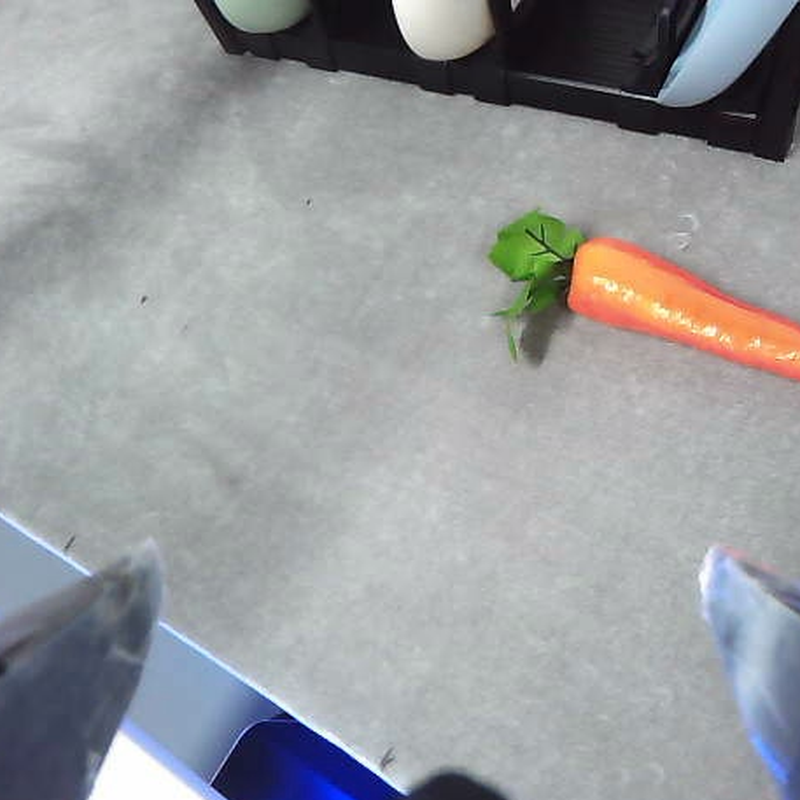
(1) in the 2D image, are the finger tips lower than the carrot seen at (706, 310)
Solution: yes
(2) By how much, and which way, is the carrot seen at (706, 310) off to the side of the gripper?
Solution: right 123 millimetres
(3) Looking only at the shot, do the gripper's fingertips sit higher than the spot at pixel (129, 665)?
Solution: yes
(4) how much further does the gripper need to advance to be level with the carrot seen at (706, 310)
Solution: 241 millimetres
